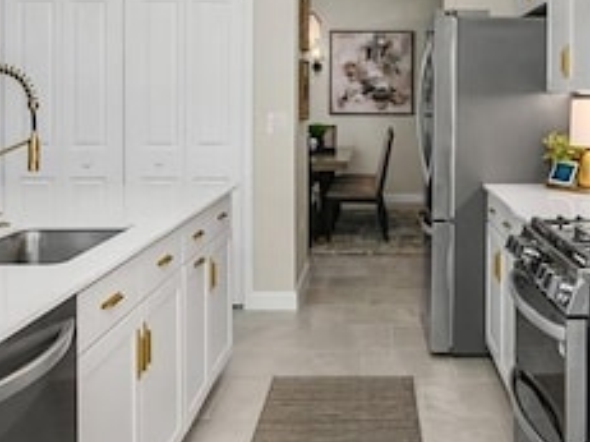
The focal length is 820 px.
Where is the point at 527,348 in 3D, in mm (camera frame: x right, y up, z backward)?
(685, -371, -2369)

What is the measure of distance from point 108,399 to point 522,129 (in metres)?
2.51

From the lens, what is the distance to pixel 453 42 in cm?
392

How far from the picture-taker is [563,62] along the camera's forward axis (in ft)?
11.5

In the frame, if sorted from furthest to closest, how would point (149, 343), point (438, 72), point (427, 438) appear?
point (438, 72)
point (427, 438)
point (149, 343)

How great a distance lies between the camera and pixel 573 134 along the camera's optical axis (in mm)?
3720

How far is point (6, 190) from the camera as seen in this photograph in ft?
13.0

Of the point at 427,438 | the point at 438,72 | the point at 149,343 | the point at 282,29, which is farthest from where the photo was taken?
the point at 282,29

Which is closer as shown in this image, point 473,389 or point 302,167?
point 473,389

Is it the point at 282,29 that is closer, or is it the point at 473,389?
the point at 473,389

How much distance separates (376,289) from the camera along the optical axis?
574 cm

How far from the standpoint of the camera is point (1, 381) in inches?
63.8

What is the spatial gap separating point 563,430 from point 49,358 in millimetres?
1182

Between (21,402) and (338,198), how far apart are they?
228 inches

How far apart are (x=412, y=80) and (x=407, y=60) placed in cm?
25

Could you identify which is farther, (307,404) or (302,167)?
(302,167)

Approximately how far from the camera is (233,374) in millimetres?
4141

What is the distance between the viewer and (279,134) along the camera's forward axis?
5205 millimetres

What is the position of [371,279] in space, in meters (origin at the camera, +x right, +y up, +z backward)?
(0.59, -0.42, -6.06)

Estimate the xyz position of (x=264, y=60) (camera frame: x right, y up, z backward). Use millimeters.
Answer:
(-173, 1022, -5172)

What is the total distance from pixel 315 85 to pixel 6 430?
26.9 ft

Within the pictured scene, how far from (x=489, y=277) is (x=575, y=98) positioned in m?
0.98

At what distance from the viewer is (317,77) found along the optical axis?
963 centimetres
